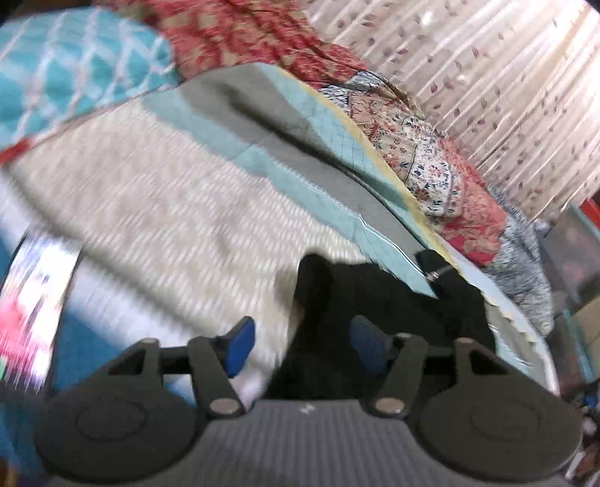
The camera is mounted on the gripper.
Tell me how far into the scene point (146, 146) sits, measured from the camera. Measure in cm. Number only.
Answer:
31.3
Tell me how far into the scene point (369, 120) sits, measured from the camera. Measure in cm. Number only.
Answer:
61.7
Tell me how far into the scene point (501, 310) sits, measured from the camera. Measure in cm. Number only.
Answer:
63.5
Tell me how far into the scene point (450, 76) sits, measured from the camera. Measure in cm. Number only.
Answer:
91.1
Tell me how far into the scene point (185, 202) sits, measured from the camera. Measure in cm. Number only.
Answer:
29.3
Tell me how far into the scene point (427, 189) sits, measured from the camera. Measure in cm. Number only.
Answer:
61.1
